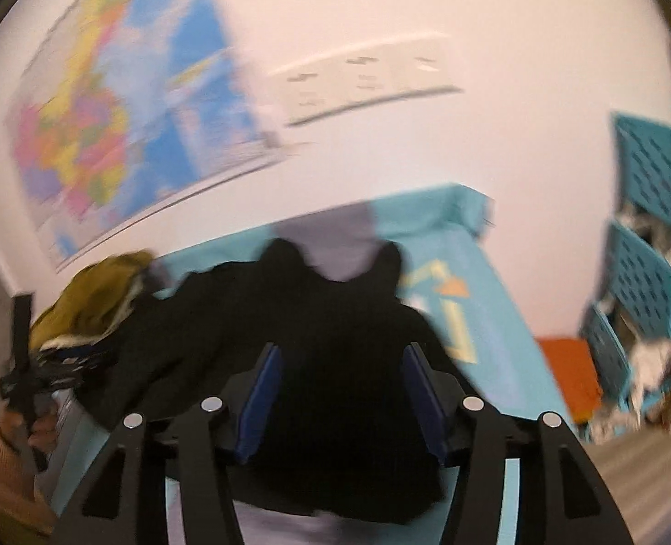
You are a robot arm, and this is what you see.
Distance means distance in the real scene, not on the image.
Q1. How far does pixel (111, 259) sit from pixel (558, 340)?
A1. ~101.3 centimetres

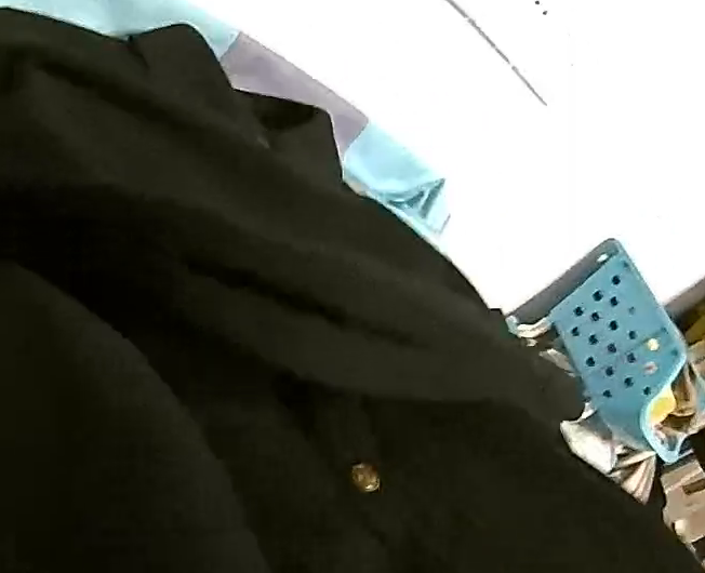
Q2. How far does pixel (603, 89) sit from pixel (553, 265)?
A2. ~32.6 centimetres

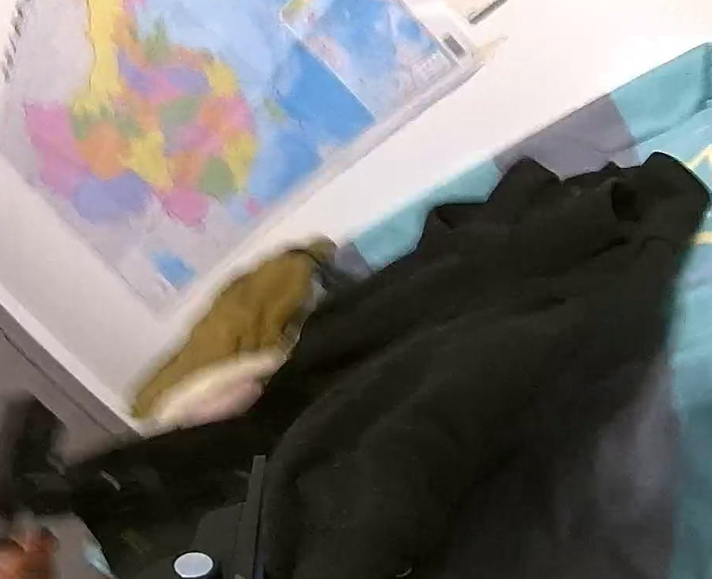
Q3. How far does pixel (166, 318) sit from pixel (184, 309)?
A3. ~10.4 centimetres

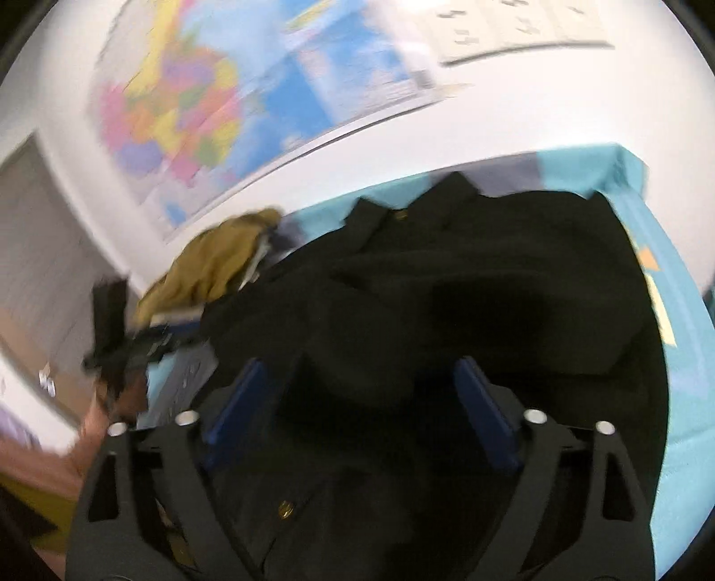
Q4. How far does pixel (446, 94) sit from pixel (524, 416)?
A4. ~35.8 centimetres

